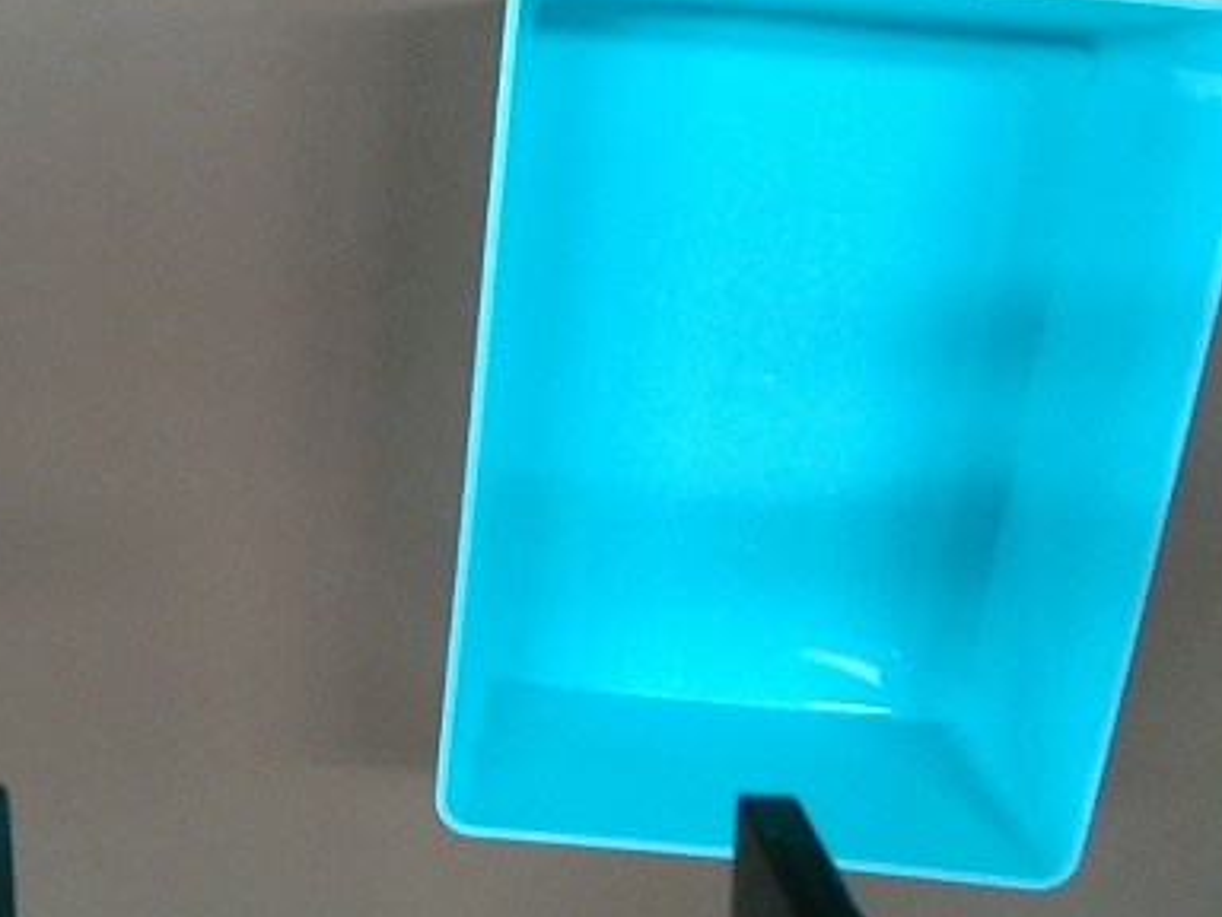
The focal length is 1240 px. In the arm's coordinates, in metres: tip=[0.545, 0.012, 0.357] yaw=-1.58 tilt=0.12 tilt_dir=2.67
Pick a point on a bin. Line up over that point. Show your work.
Bin: pixel (778, 332)
Where the gripper would land: (462, 409)
Offset right in the image ≈ 0.112 m
Offset up in the image ≈ 0.005 m
Image right, in the arm's axes = (cos(yaw), sin(yaw)) = (cos(-1.58), sin(-1.58)) = (-0.009, -1.000)
Image up, in the arm's axes = (-sin(yaw), cos(yaw)) = (1.000, -0.009)
Move = offset right × image right + offset up × image up = 0.112 × (-0.009, -1.000) + 0.005 × (1.000, -0.009) = (0.004, -0.112) m
Target = tip + move = (0.545, 0.012) + (0.004, -0.112) = (0.549, -0.100) m
Distance to move = √(0.004² + (-0.112)²) = 0.112 m
Lined up to begin with (within 0.02 m)? 0.112 ≥ 0.02, so no
